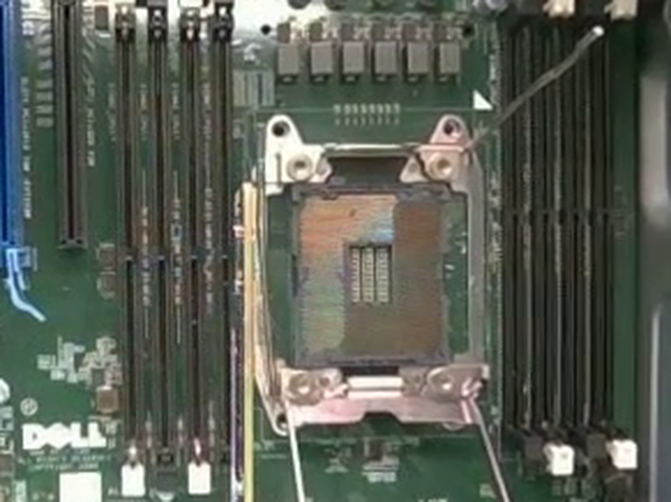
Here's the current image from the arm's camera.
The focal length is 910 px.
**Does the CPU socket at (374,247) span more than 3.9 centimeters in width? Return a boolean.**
True

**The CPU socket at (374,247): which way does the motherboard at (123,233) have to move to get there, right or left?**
Right

